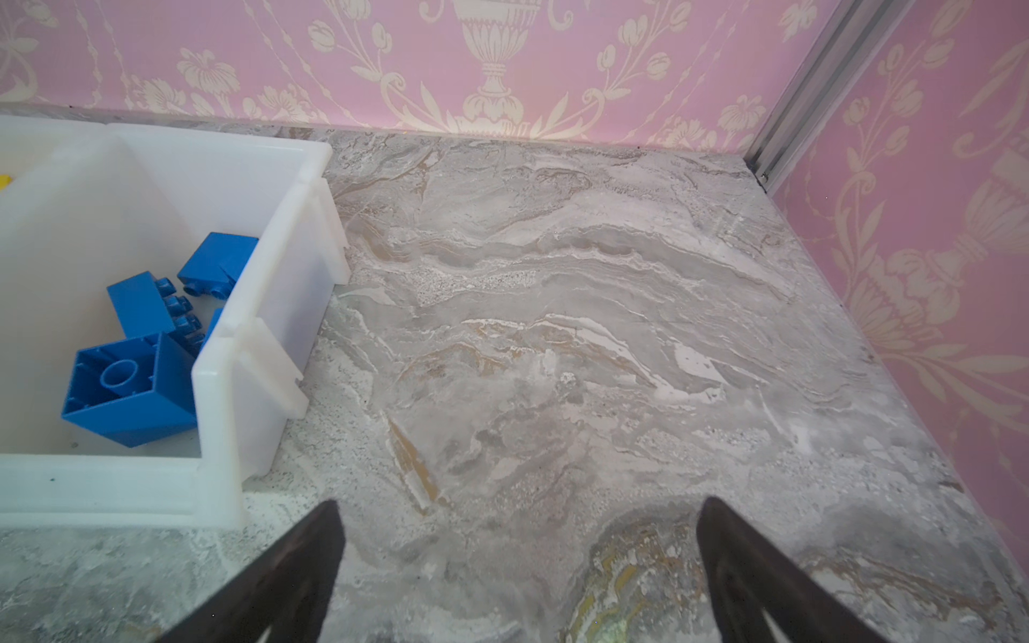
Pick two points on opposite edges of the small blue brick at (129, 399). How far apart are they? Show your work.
Actual size ~ 4.7 cm
Endpoints: (119, 341), (138, 445)
Apparent size = sqrt((138 - 119)**2 + (445 - 341)**2) = 106 px
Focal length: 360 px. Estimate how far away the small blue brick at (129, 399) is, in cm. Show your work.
Depth = focal length * actual size / apparent size = 360 * 4.7 / 106 = 16.0 cm
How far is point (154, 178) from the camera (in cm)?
21.0
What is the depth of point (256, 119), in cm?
36.9
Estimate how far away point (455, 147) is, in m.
0.359
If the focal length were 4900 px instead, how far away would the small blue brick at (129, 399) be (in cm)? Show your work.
Depth = focal length * actual size / apparent size = 4900 * 4.7 / 106 = 217.3 cm
